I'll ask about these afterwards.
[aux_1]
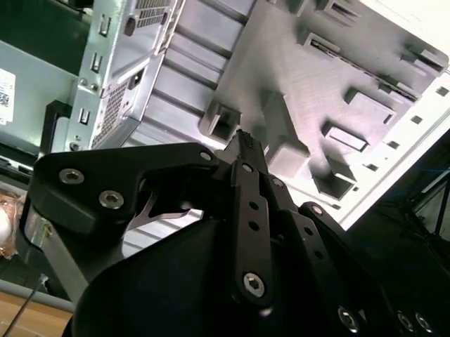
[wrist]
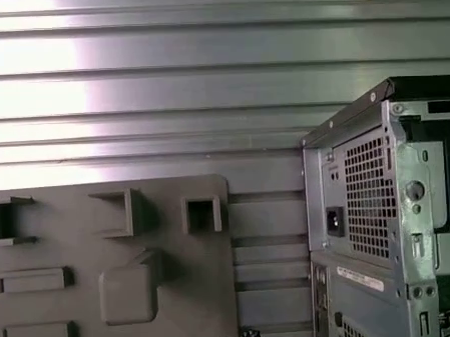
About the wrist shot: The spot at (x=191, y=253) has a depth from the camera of 34.3 cm.
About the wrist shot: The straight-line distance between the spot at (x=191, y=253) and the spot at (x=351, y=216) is 13.9 cm.
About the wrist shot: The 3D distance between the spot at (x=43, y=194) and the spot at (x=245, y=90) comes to 20.2 cm.
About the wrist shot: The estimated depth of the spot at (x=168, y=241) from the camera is 34.2 cm.
